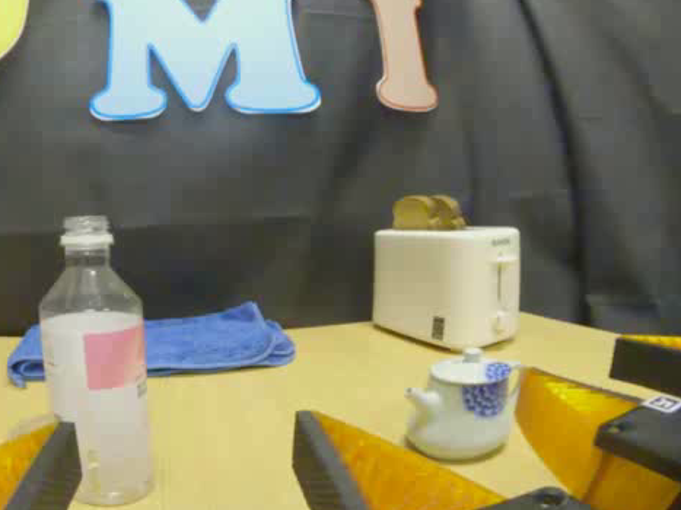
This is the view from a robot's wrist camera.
Depth check: which is nearer the camera, the spot at pixel (502, 407) or the spot at pixel (323, 398)?
the spot at pixel (502, 407)
Depth check: which is nearer the camera, the spot at pixel (336, 212) or the teapot at (462, 405)?
the teapot at (462, 405)
Depth check: which is nearer the camera, the spot at pixel (444, 193) or the spot at pixel (417, 318)?
the spot at pixel (417, 318)
Depth check: which is nearer the camera, the spot at pixel (505, 91) or the spot at pixel (238, 330)?
the spot at pixel (238, 330)
Find the real distance, not the image one, between the spot at pixel (505, 91) and the teapot at (462, 405).
~803 millimeters
